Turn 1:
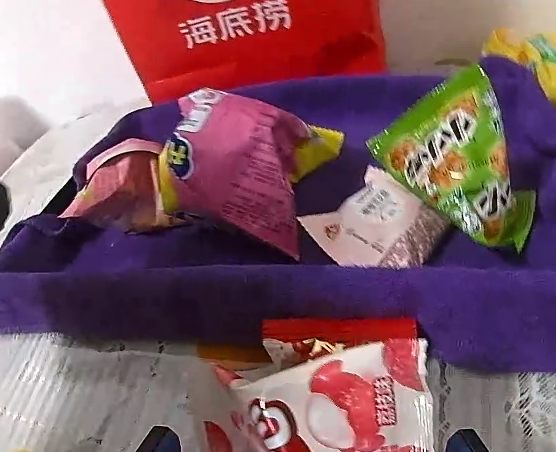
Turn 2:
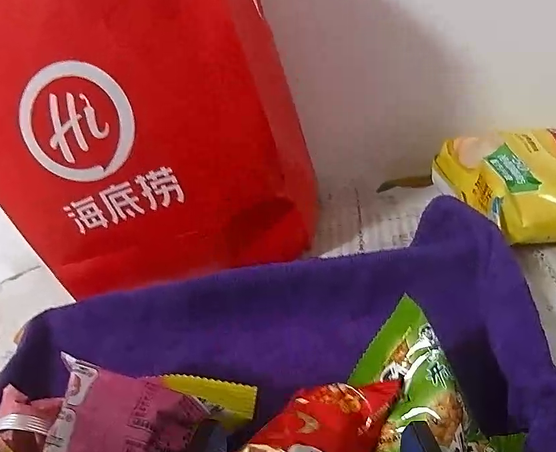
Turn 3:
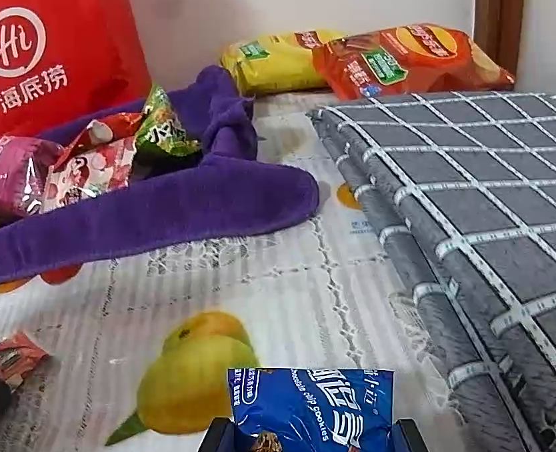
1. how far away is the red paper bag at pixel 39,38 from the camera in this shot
14.3 inches.
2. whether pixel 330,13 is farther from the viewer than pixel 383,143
Yep.
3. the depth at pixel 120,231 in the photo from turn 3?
9.2 inches.
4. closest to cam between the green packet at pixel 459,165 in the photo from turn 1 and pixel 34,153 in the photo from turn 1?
The green packet at pixel 459,165 in the photo from turn 1.
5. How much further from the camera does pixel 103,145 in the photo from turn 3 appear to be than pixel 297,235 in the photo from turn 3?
1.9 inches.
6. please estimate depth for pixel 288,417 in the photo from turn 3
4.1 inches.
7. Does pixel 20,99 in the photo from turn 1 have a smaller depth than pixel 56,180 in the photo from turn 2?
Nope.
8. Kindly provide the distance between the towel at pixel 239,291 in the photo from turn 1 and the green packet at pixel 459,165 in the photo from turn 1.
4.2 inches.
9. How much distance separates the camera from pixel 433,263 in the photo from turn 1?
6.9 inches.
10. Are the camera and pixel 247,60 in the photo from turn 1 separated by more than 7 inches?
Yep.
